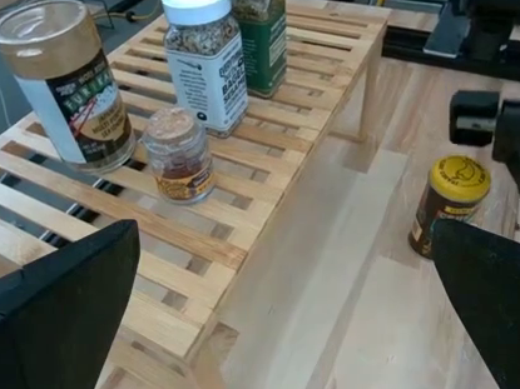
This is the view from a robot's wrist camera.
Prompt: Would a robot that believes the yellow lid is further left than the tan-lidded jar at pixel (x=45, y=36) in this view be mistaken?
Response: yes

Prompt: Listing them left to right as the camera sees them, which should I name first, the tan-lidded jar or the yellow lid?
Response: the tan-lidded jar

